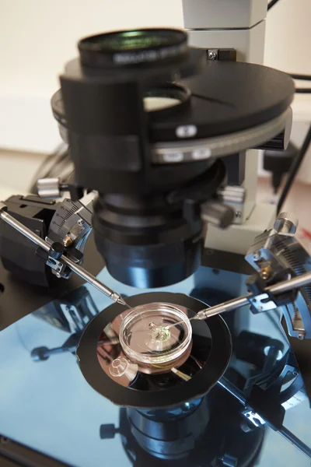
Input: What is the length of the lens barrel near (127, 152) at its widest or tallest, whichever is longer?
a) 3.3 in b) 5.8 in
Output: b)
Input: What is the length of the condenser lens near (133, 47) at its widest or tallest, whichever is longer?
a) 1.3 in b) 2.4 in
Output: b)
Input: Jaw opening for the black circular stage plate near (158, 384)?
a) 2.7 in b) 4.7 in
Output: b)
Input: Please determine how far apart the metal ring on lens near (218, 142) and the condenser lens near (133, 47) are.
a) 2.8 in b) 1.7 in
Output: a)
Input: I'd like the distance from the camera to the metal ring on lens near (218, 142).
a) 7.0 in b) 1.5 in c) 3.2 in d) 15.2 in
Output: d)
Input: Quick check: width of the lens barrel near (127, 152)?
a) 3.1 in b) 1.6 in c) 6.1 in
Output: a)
